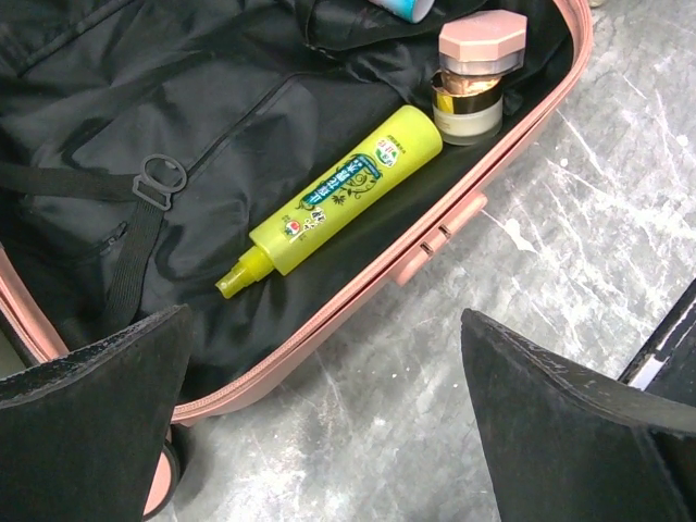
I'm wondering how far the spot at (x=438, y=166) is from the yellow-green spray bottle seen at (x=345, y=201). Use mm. approximately 88 mm
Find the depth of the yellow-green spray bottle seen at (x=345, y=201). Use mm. approximately 359 mm
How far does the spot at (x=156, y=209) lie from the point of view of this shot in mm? approximately 379 mm
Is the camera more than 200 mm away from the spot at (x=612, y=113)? yes
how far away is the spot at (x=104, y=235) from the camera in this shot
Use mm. approximately 376 mm
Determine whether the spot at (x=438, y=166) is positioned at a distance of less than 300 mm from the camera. no
